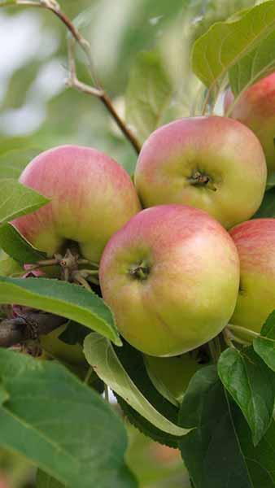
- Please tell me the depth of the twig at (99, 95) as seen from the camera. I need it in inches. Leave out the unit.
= 27.4
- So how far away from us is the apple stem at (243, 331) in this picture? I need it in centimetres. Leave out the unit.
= 54.5
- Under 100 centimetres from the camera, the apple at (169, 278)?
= Yep.
